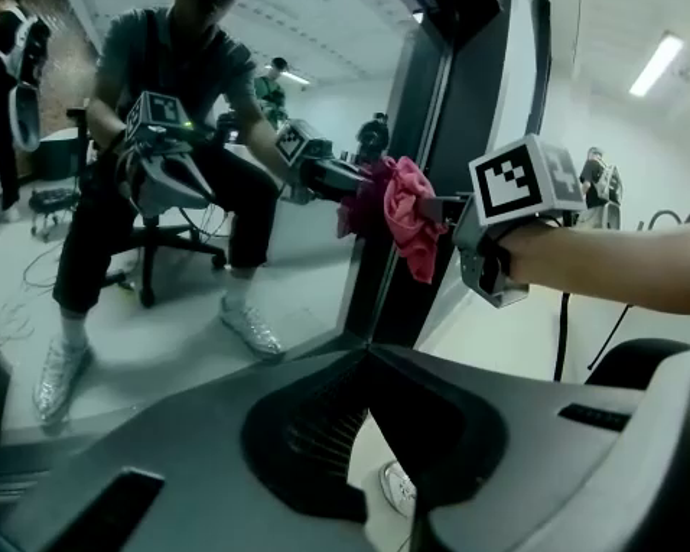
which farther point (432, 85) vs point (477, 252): point (432, 85)
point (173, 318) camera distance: 617 mm
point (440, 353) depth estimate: 716 mm
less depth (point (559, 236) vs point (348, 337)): point (559, 236)
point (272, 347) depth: 589 mm
